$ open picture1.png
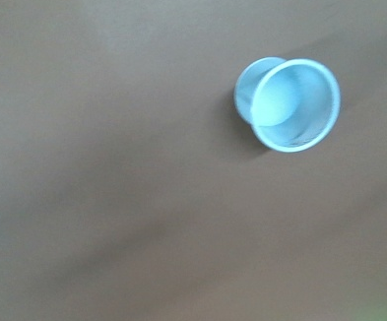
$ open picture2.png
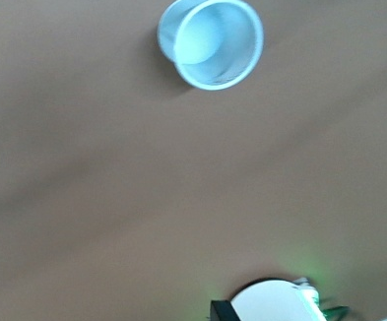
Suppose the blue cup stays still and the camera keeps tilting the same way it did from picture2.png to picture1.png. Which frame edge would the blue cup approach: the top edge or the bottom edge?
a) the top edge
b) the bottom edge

b) the bottom edge

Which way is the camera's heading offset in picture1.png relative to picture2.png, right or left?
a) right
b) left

b) left

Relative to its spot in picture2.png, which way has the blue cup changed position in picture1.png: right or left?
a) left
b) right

b) right

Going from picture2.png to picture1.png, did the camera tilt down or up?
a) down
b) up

b) up

